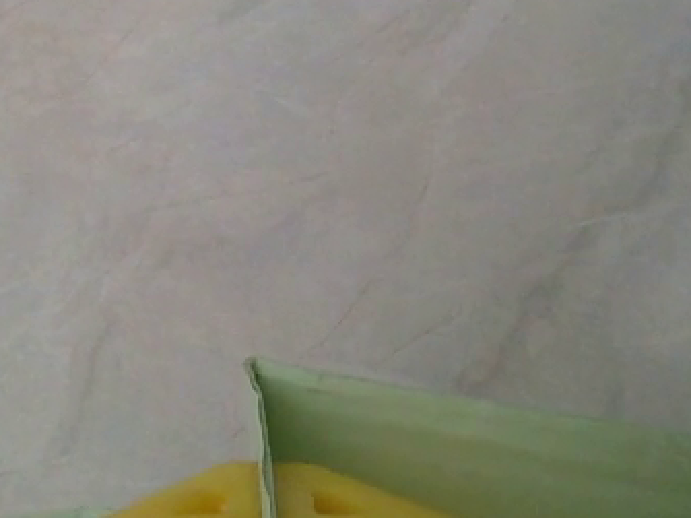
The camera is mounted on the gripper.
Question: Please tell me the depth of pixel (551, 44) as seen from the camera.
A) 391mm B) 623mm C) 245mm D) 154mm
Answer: C

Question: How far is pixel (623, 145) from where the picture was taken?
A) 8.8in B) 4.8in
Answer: A

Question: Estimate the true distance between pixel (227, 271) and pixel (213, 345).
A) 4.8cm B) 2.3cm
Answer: B

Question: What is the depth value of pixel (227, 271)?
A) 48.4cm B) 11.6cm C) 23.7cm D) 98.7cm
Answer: C

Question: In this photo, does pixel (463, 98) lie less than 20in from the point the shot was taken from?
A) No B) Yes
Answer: B

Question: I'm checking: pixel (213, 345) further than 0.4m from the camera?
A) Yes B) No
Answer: B

